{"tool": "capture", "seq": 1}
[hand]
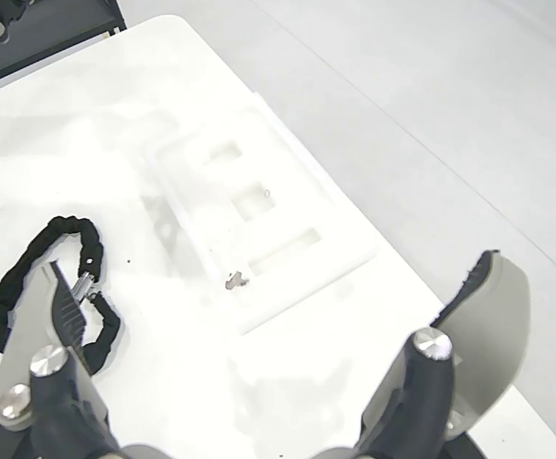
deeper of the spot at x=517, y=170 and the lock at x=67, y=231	The spot at x=517, y=170.
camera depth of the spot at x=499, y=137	1.33 m.
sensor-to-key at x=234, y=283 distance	0.42 m.
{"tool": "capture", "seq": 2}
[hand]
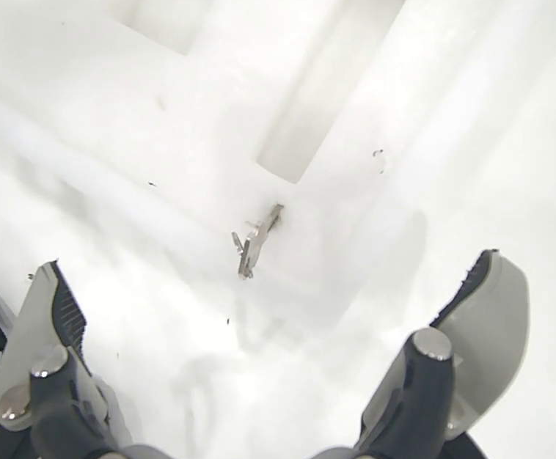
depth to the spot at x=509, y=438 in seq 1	0.37 m.
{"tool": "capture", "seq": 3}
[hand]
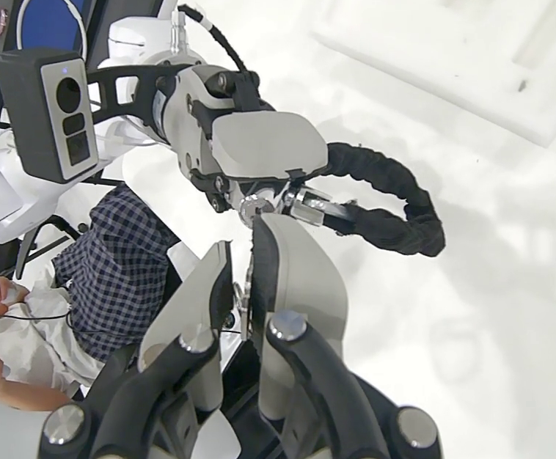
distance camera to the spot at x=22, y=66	0.16 m.
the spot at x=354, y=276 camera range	0.46 m.
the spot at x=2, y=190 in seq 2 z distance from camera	0.21 m.
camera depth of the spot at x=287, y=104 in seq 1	1.42 m.
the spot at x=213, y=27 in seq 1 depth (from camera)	1.63 m.
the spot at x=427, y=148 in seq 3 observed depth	0.41 m.
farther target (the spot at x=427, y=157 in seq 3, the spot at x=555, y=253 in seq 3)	The spot at x=427, y=157 in seq 3.
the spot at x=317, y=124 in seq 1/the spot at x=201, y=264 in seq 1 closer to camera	The spot at x=201, y=264 in seq 1.
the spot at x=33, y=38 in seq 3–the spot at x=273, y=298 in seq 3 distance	2.26 m.
